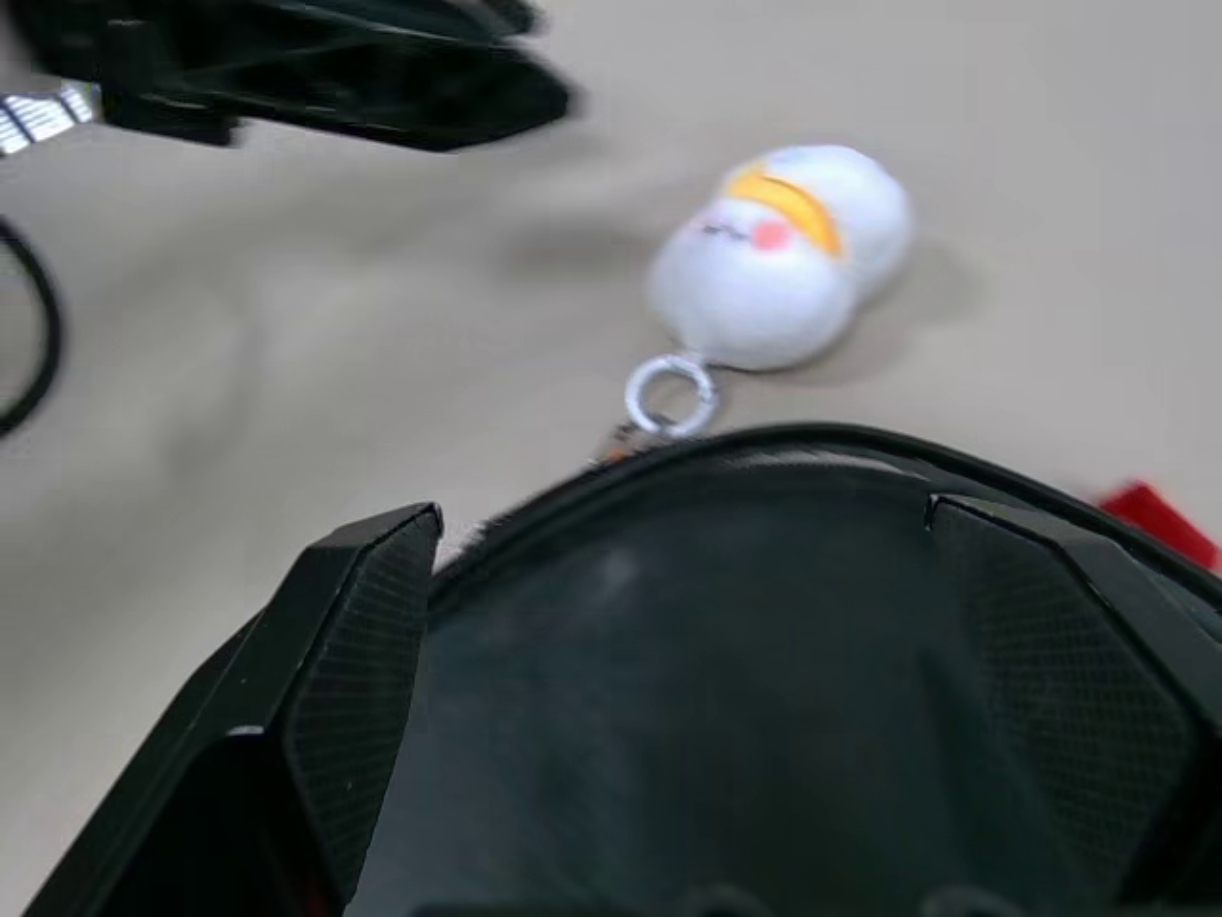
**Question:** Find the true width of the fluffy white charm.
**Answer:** 4.6 centimeters

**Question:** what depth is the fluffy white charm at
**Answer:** 17.7 centimeters

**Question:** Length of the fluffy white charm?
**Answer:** 8.9 centimeters

